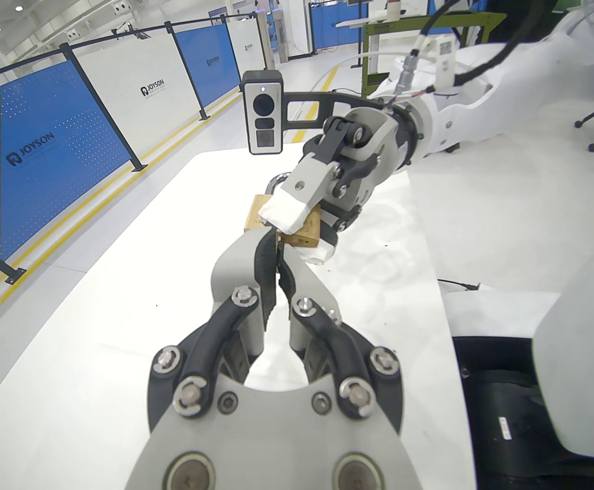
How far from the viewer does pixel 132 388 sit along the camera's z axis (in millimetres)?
255

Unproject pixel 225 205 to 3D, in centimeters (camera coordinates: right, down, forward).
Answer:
(-12.1, -9.0, 48.2)

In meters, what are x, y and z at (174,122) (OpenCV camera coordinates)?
(-1.290, -1.509, 2.614)

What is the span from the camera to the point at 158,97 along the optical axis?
235.6 centimetres

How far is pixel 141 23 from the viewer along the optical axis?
3.477 meters

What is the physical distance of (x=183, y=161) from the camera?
222.3 cm

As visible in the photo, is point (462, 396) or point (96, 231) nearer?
point (462, 396)

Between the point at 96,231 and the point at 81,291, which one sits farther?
the point at 96,231

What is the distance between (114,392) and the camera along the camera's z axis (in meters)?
0.255

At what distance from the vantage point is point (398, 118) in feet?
0.591

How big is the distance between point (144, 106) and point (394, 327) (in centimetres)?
294.6

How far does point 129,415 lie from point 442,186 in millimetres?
1770

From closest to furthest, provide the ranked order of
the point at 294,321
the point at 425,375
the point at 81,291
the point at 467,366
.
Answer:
the point at 294,321, the point at 425,375, the point at 81,291, the point at 467,366

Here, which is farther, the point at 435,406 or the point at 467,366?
the point at 467,366

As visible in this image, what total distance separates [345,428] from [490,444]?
0.621 metres

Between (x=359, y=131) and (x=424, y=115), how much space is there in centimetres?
10.8

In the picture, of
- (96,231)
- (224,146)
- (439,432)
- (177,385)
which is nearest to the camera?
(177,385)

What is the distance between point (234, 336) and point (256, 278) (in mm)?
28

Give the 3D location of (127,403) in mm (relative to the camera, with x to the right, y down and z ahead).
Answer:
(-179, 182, 244)

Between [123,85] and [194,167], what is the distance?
2.235 meters

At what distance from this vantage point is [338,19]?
435.5 centimetres

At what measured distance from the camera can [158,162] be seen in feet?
7.613

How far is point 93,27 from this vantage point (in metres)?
3.236
